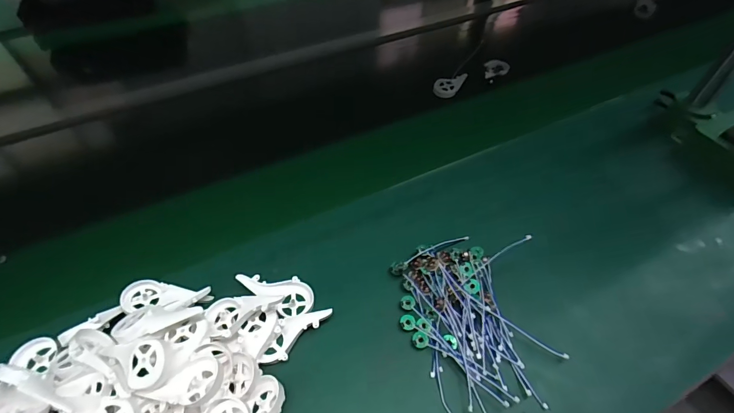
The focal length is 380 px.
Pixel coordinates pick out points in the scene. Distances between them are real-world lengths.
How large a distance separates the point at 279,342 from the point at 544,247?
35.2cm

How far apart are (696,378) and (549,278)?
0.168 metres

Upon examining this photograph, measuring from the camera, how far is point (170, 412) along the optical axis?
0.357m

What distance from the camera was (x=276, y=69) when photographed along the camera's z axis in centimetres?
79.5

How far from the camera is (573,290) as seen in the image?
1.550 ft

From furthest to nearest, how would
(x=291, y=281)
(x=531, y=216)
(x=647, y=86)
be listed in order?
1. (x=647, y=86)
2. (x=531, y=216)
3. (x=291, y=281)

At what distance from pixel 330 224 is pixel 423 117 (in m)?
0.469

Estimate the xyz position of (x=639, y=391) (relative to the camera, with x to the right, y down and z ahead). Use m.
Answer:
(0.287, 0.195, 0.399)

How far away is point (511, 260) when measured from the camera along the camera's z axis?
1.642 feet

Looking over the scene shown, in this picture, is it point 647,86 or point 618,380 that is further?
point 647,86

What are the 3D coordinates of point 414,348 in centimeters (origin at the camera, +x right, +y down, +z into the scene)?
(5.2, 15.6, 41.5)

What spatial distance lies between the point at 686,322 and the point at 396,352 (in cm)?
33.4

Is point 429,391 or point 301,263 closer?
point 429,391

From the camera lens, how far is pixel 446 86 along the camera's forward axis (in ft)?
2.419

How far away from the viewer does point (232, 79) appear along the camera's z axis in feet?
2.648

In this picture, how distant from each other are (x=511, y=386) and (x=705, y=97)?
0.599 metres

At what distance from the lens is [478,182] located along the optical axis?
1.867 ft

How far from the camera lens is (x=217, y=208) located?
919 mm

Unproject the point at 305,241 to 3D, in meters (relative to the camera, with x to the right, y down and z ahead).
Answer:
(-0.082, 0.047, 0.507)

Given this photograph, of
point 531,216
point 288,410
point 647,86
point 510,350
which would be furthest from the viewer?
point 647,86

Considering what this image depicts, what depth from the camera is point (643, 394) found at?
398mm

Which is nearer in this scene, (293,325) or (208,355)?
(208,355)

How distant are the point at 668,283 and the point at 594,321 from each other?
0.114 m
